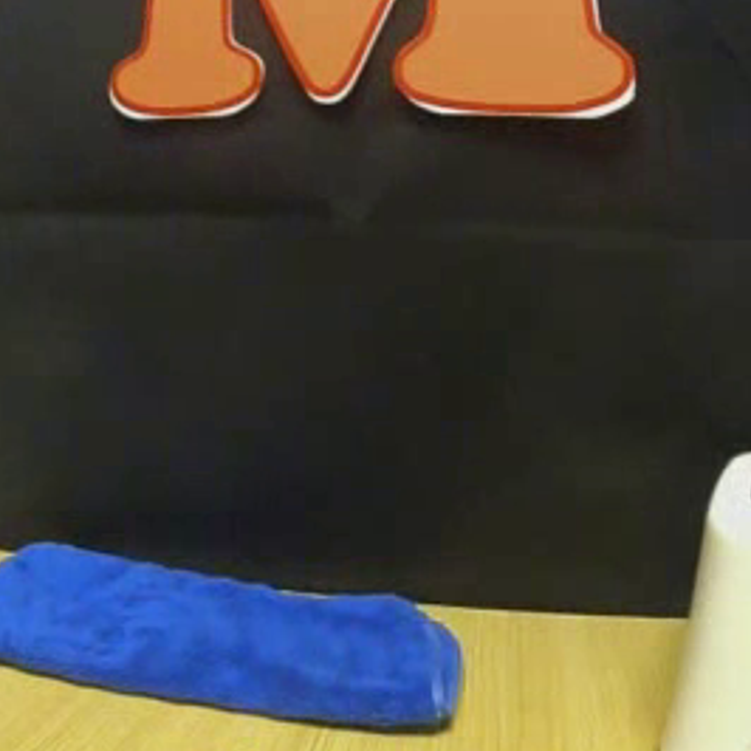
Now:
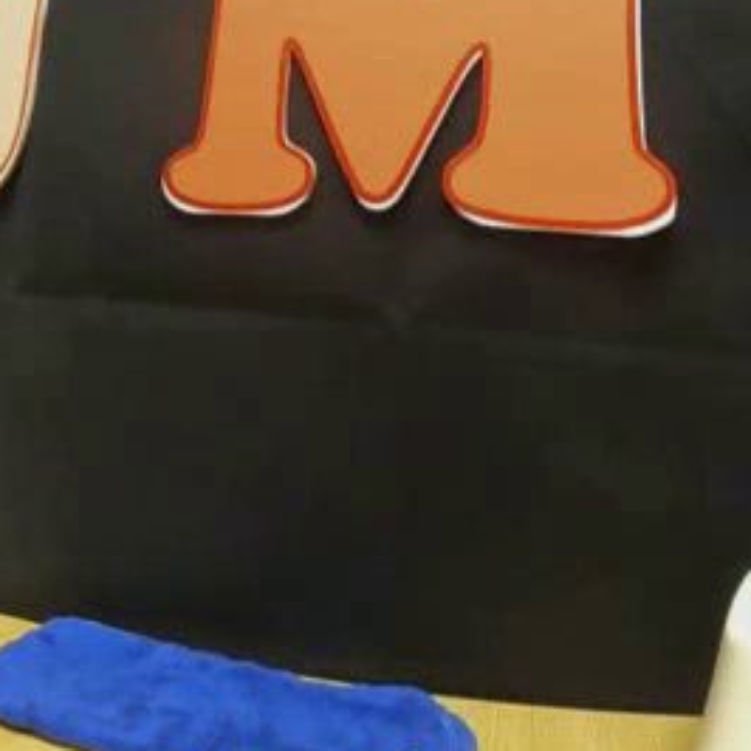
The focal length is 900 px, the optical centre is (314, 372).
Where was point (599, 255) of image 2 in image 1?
[558, 141]
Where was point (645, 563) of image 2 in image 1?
[621, 457]
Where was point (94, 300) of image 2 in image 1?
[47, 218]
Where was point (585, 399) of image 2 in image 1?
[552, 290]
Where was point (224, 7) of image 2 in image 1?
out of view
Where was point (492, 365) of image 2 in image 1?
[454, 259]
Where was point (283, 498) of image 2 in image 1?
[250, 407]
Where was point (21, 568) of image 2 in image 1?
out of view
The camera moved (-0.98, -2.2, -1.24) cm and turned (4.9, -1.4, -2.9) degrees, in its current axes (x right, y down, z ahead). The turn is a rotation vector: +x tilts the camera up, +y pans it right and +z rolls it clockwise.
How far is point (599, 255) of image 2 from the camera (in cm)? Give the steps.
Same point in image 1: (558, 141)
Lens distortion: too large to triangulate
Depth by eye ≈ 51.8 cm
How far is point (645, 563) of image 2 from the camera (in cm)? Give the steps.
Same point in image 1: (621, 457)
Lens distortion: too large to triangulate
Depth by eye ≈ 53.4 cm
